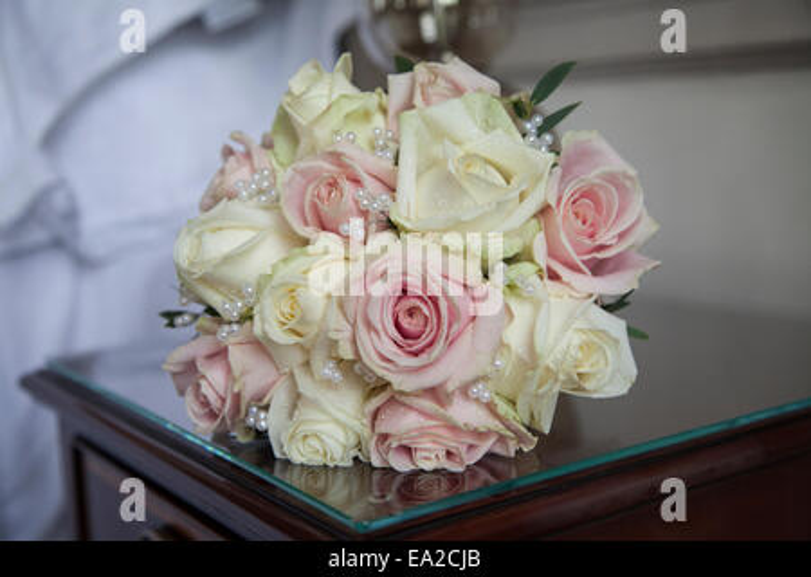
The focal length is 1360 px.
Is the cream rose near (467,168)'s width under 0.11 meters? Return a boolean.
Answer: true
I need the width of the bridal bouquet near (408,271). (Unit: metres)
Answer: 0.225
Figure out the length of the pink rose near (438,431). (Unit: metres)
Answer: 0.075
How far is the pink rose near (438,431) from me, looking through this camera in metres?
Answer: 0.614
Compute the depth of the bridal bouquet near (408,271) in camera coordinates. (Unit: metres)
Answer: 0.590
